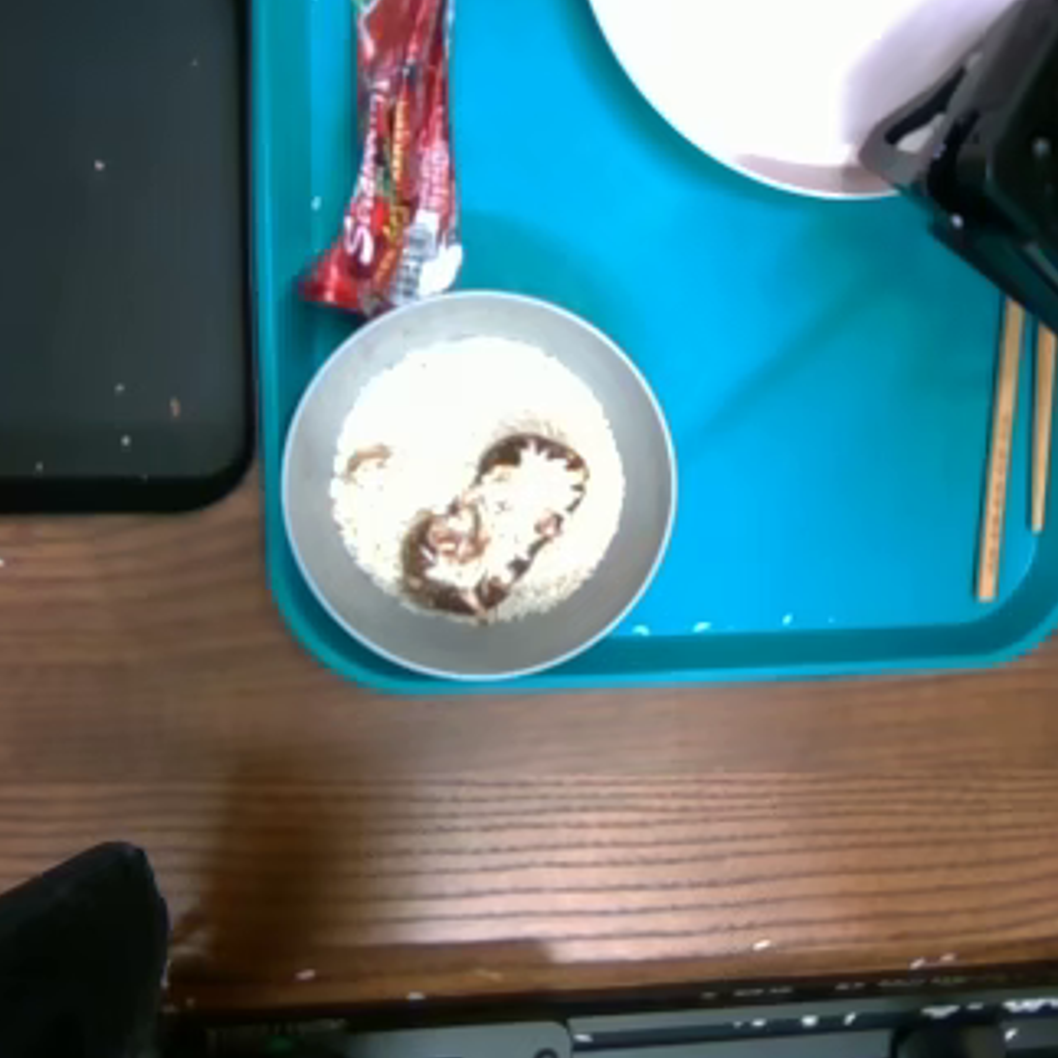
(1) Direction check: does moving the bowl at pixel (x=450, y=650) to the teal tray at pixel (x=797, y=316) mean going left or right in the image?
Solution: right
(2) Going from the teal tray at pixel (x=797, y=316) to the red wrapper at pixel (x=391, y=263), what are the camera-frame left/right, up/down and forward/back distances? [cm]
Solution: 13.1 cm to the left, 0.3 cm up, 6.7 cm back
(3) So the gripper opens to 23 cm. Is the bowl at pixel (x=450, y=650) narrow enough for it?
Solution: yep
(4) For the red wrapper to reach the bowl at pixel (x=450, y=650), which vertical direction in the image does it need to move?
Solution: down
